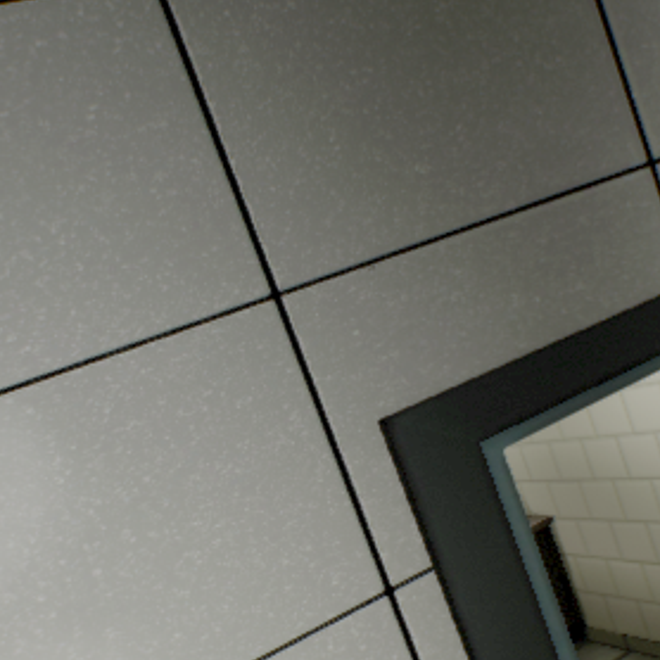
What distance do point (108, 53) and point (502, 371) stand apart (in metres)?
0.77

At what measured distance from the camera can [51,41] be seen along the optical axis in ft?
3.59

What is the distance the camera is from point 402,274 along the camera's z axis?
1272 millimetres

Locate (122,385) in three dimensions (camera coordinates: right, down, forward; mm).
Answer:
(-291, 82, 1035)

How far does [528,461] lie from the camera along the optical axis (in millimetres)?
4808

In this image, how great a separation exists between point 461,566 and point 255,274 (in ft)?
1.84

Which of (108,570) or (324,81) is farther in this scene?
(324,81)

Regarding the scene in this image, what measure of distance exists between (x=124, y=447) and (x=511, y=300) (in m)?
0.71

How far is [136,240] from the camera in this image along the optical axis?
109 centimetres

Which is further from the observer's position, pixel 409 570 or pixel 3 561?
pixel 409 570

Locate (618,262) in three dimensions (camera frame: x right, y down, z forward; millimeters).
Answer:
(513, -105, 1479)

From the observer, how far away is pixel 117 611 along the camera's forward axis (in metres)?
0.97

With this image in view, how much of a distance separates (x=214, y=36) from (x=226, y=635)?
880 millimetres

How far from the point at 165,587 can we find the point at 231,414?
0.87ft

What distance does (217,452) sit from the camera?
1.07 meters

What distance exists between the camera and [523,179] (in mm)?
1416

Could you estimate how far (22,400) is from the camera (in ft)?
3.19

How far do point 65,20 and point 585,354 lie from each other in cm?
97

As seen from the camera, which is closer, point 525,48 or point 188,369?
point 188,369

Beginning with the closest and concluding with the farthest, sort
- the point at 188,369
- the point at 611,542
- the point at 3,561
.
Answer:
the point at 3,561 < the point at 188,369 < the point at 611,542

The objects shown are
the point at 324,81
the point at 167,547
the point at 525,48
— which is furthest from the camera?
the point at 525,48

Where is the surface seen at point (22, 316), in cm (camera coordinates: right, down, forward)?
(-41, -1, 100)

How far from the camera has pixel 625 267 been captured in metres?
1.48
